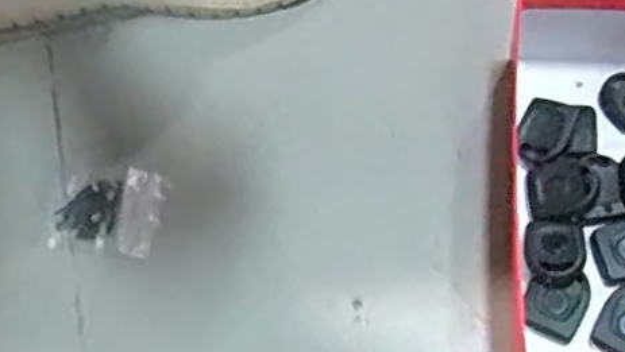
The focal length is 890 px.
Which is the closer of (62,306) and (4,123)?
(62,306)

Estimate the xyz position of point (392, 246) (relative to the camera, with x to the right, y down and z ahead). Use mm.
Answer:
(42, 37, 471)

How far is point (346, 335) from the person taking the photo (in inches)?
17.97

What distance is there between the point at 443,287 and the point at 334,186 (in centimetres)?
8.6

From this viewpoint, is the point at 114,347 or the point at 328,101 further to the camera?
the point at 328,101

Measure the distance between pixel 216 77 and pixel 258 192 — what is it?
0.268ft

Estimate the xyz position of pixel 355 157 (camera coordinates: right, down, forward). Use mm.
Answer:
(24, -11, 502)

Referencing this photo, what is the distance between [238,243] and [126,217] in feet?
0.202

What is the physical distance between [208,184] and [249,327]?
87 mm

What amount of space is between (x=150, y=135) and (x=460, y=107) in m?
0.177

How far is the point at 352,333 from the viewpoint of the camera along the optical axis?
45.6 cm

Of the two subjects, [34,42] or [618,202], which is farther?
[34,42]

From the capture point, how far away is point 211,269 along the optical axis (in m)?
0.482

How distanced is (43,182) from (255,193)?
0.116m

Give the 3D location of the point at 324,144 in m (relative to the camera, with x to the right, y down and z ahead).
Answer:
(0.007, -0.018, 0.509)

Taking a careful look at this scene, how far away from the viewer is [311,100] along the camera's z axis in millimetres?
525

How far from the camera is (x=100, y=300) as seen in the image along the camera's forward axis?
479 mm

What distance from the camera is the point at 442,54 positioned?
52.6cm

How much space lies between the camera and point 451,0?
540mm

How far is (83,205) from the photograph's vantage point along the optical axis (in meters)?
0.504

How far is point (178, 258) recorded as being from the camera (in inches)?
19.13
